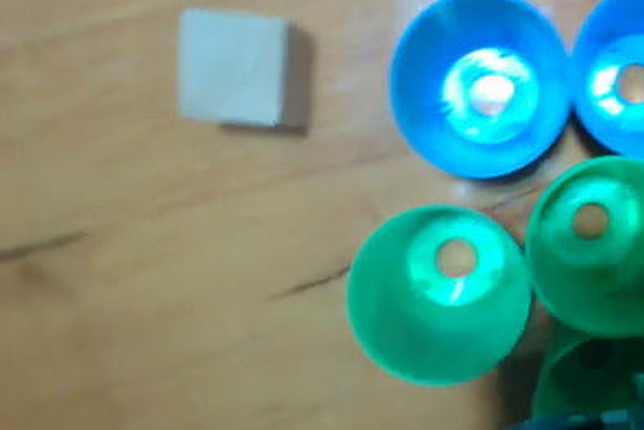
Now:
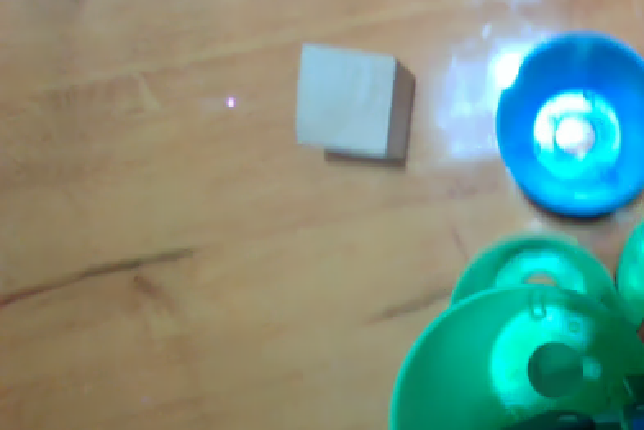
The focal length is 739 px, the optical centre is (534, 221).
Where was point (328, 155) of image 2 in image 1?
[223, 126]
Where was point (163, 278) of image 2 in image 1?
[55, 264]
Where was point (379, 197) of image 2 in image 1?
[283, 168]
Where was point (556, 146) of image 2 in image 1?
[469, 107]
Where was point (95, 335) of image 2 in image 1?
out of view
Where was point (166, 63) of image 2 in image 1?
[38, 31]
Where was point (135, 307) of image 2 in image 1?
[28, 296]
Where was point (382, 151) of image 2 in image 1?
[275, 122]
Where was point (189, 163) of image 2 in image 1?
[72, 139]
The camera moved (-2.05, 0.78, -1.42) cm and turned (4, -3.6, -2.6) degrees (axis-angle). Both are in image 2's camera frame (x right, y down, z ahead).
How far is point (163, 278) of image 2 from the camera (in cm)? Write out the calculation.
In image 1: (55, 264)
Lens distortion: small
Corrected for the turn = (55, 264) rotated by (-4, 3.6, 2.6) degrees = (114, 293)
Disparity in x = 114 - 163 = -49 px
Pixels from centre = 114 - 534 = -420 px
Depth = (focal length · move right - pixels from centre · move ahead) / disparity = (739 · (-2.05) - (-420) · (-1.42)) / (-49) = (-1514.95 - 596.4) / (-49) = -2111.35 / (-49) = 43.1 cm
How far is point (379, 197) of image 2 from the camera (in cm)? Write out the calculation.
In image 1: (283, 168)
Lens distortion: small
Corrected for the turn = (283, 168) rotated by (-4, 3.6, 2.6) degrees = (336, 210)
Disparity in x = 336 - 379 = -43 px
Pixels from centre = 336 - 534 = -198 px
Depth = (focal length · move right - pixels from centre · move ahead) / disparity = (739 · (-2.05) - (-198) · (-1.42)) / (-43) = (-1514.95 - 281.16) / (-43) = -1796.11 / (-43) = 41.8 cm
